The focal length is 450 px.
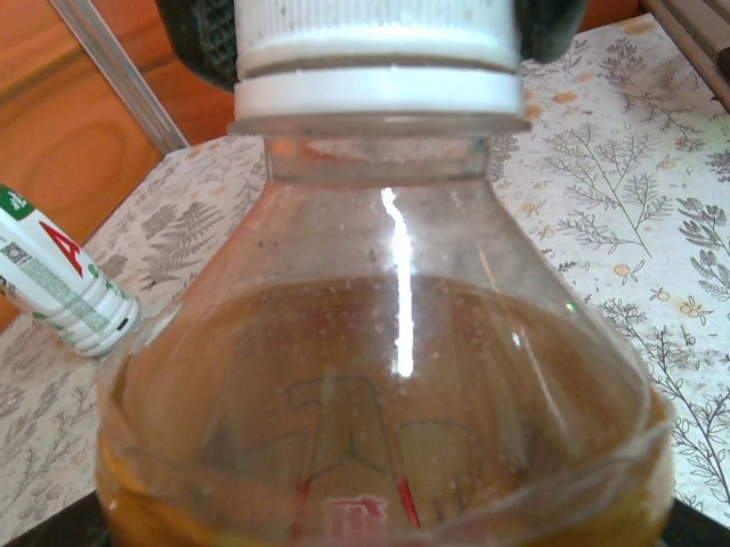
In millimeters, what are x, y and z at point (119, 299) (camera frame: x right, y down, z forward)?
(-217, 24, 390)

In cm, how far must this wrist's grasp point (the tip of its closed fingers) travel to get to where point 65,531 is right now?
5.8

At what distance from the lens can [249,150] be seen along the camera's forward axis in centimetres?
61.8

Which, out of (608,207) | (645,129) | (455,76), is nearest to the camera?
(455,76)

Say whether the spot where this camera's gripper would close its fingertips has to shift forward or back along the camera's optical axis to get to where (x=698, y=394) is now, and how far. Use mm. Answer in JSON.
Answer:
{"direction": "forward", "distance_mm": 103}

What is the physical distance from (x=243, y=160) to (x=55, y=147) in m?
0.275

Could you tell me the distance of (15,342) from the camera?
46.9 cm

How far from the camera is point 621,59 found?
0.432 meters

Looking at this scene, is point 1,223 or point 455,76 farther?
point 1,223

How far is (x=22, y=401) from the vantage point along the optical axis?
1.264ft

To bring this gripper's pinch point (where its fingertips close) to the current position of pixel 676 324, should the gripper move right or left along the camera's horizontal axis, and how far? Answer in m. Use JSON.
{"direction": "right", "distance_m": 0.157}

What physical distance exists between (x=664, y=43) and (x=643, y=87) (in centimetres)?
8.3

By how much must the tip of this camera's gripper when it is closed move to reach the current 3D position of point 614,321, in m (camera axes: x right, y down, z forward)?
(0.132, -0.006, 0.143)

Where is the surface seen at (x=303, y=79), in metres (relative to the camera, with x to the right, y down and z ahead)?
(-0.009, -0.028, 0.063)

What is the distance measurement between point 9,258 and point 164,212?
258mm

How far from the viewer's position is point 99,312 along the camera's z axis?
1.221 ft

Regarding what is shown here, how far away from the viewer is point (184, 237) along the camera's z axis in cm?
49.9

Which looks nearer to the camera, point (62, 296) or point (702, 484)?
point (702, 484)

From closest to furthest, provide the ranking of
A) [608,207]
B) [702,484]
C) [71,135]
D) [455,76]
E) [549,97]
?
[455,76]
[702,484]
[608,207]
[549,97]
[71,135]

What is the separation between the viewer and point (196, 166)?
650 mm

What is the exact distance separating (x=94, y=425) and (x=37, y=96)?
1.684 ft

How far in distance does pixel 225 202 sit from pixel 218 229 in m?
0.058

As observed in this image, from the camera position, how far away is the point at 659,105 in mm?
359

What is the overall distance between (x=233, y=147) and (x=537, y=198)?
470mm

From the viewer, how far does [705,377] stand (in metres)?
0.202

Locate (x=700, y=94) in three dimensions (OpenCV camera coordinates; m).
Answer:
(0.266, -0.142, 0.349)

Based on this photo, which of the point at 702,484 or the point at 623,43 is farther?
the point at 623,43
